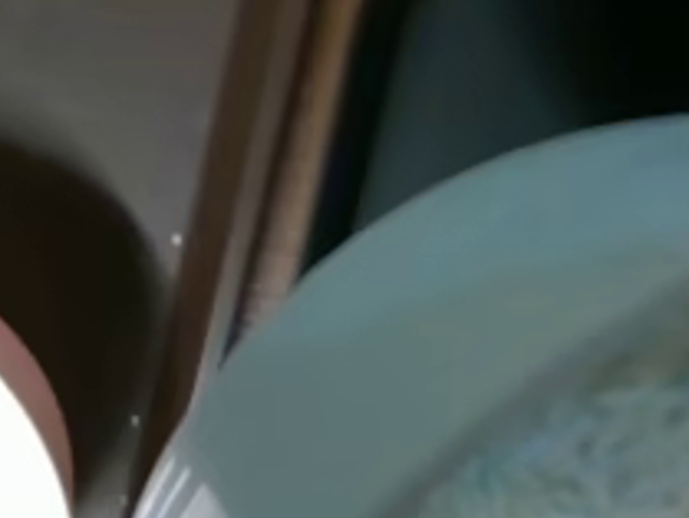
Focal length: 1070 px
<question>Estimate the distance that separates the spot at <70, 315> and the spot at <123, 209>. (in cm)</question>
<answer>Around 2.7 centimetres</answer>
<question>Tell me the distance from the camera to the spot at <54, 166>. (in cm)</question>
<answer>Around 22.8 centimetres</answer>
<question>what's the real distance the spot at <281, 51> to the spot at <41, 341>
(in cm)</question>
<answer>Around 8.3 centimetres</answer>
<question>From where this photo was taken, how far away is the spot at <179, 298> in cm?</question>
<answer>Around 23.4 centimetres</answer>
